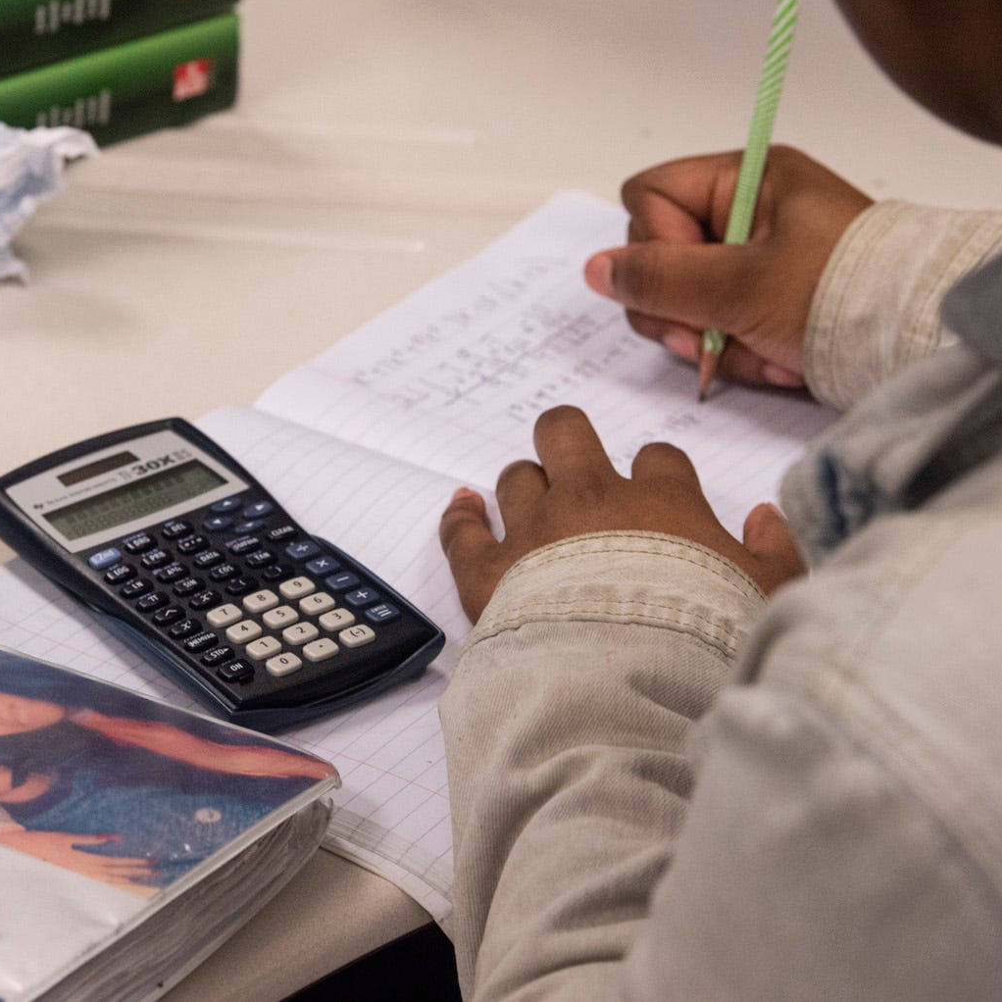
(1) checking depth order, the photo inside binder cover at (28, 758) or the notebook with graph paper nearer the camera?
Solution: the photo inside binder cover
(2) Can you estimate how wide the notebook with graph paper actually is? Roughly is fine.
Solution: 22cm
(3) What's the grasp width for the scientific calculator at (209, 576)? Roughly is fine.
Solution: 7cm
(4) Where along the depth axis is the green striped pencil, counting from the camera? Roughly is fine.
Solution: 113cm
